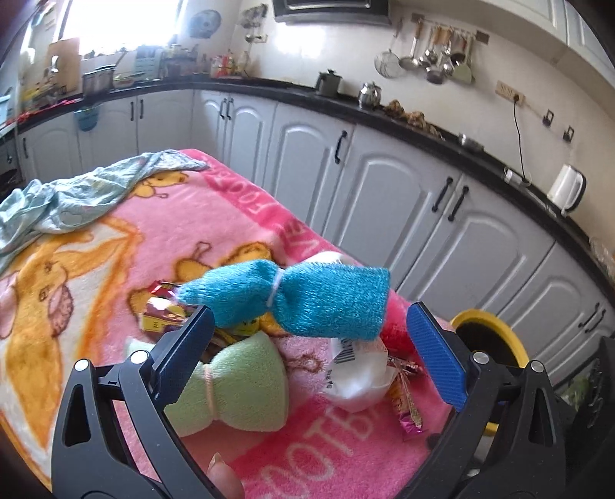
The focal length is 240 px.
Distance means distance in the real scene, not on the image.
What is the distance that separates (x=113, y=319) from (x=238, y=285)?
0.557 feet

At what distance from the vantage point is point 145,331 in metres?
0.190

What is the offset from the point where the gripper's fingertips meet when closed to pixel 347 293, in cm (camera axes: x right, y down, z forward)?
(2.9, 0.1, 3.9)

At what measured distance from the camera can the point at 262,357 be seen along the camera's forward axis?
16.1 centimetres

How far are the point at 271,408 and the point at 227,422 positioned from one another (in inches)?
1.44

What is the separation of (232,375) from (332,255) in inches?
6.69

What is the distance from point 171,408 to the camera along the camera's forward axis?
0.115 m

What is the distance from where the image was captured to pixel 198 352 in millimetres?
88

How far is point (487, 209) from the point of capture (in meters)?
0.560

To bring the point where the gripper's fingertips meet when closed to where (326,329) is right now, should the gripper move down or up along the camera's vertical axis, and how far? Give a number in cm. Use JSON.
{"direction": "down", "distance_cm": 2.9}

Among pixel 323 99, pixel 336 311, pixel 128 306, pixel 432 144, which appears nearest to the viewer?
pixel 336 311

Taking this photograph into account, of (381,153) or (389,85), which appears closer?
(381,153)

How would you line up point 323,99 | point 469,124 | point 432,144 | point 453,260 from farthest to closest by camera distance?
point 469,124 → point 323,99 → point 453,260 → point 432,144

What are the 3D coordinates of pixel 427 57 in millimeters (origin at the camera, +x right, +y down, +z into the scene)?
(626, -976, 822)

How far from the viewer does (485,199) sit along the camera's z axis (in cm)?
55.5

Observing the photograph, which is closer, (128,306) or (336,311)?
(336,311)

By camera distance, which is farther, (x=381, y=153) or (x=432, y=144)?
(x=381, y=153)

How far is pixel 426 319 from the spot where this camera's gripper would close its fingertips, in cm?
6.5

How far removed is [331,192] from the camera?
923 mm

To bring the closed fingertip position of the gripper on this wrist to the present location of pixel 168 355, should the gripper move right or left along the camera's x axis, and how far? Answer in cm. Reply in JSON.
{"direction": "left", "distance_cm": 5.1}

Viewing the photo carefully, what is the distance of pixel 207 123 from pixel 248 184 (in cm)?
116.8

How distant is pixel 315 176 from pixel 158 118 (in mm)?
1162

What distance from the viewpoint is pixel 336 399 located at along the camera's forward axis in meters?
0.156

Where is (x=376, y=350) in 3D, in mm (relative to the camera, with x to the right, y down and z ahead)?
(57, 87, 175)

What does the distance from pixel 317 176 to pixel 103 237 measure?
0.802 m

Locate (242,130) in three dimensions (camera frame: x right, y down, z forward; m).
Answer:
(-0.339, -0.597, 1.106)

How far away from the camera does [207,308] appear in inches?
4.05
